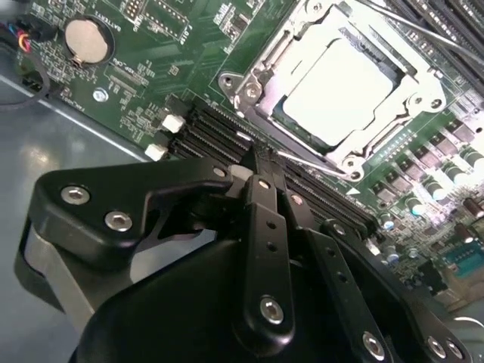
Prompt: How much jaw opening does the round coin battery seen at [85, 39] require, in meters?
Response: I'd estimate 0.023 meters.

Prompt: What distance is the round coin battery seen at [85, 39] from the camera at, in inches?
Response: It's about 5.6 inches away.

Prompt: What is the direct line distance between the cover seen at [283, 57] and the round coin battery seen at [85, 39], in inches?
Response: 3.7 inches

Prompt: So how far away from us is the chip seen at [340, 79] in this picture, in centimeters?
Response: Approximately 14.4 centimeters.

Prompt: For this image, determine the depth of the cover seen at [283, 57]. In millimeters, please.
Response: 141 millimeters.

